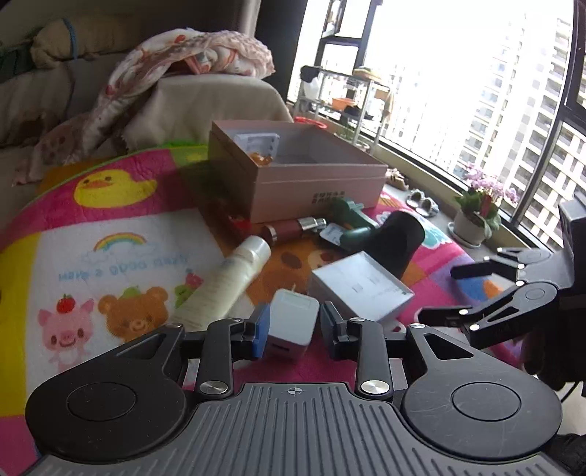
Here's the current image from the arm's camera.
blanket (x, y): 190,55
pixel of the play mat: 110,256
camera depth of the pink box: 28.9 centimetres
